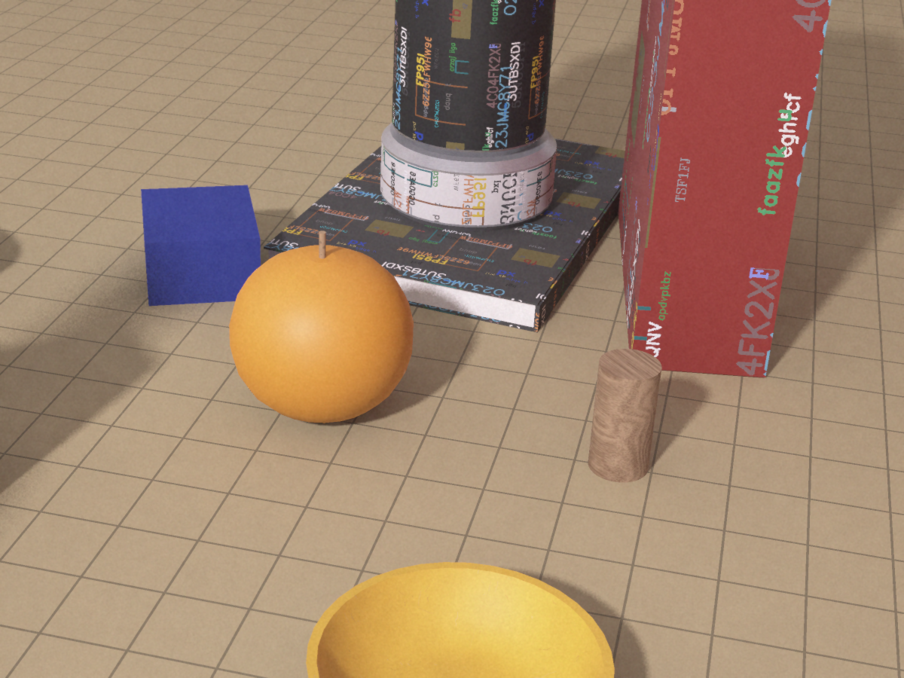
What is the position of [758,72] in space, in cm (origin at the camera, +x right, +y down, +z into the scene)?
(11.5, -10.0, 54.8)

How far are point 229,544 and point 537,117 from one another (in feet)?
0.92

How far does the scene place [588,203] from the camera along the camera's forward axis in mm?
727

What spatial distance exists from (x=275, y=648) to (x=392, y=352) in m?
0.13

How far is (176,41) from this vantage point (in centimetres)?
96.4

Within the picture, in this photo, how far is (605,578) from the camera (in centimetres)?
48.8

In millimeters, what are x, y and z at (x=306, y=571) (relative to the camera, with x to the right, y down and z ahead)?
(-48, 77, 484)

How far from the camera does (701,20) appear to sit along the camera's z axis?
1.770 feet

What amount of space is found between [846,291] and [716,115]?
0.17 metres

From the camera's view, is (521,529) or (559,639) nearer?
(559,639)

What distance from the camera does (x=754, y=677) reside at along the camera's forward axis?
0.45m

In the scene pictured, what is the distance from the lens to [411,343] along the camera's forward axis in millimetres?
555

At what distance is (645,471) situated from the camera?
0.54m

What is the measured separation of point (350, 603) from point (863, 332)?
312 millimetres

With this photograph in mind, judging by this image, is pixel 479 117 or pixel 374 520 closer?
pixel 374 520

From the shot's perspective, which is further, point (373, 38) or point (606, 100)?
point (373, 38)

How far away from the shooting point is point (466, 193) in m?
0.68
